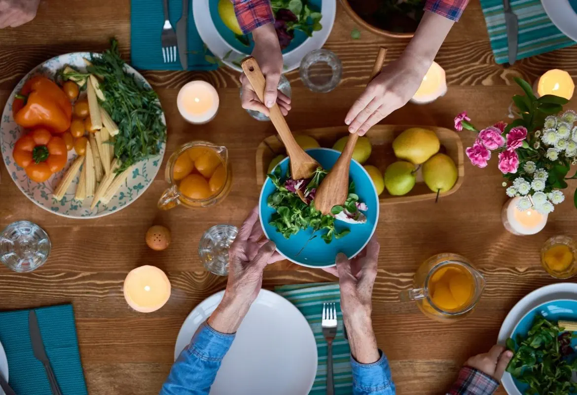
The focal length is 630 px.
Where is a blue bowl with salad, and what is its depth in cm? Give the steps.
Location: (310, 224)
Opposite edges: (260, 213), (377, 215)
Span in the image = sqrt((377 - 260)**2 + (215 - 213)**2) = 117 px
True span ~ 19.1 cm
Distance = focal length * true span / span in the image = 630 * 19.1 / 117 = 102.8 cm
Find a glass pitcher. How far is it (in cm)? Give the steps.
Location: (446, 288)
Opposite edges: (400, 298), (484, 278)
Span in the image = sqrt((484 - 400)**2 + (298 - 278)**2) = 86 px
True span ~ 15.3 cm
Distance = focal length * true span / span in the image = 630 * 15.3 / 86 = 112.1 cm
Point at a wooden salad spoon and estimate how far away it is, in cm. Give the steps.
Location: (342, 164)
Opposite edges: (323, 214), (385, 48)
Span in the image = sqrt((385 - 323)**2 + (214 - 48)**2) = 177 px
True span ~ 27.0 cm
Distance = focal length * true span / span in the image = 630 * 27.0 / 177 = 96.1 cm
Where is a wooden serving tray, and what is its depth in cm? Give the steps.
Location: (376, 157)
Opposite edges: (258, 147), (462, 161)
Span in the image = sqrt((462 - 258)**2 + (161 - 147)**2) = 204 px
True span ~ 36.6 cm
Distance = focal length * true span / span in the image = 630 * 36.6 / 204 = 113.0 cm
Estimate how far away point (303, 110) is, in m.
1.157
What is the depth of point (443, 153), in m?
1.125
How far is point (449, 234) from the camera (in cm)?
115.7
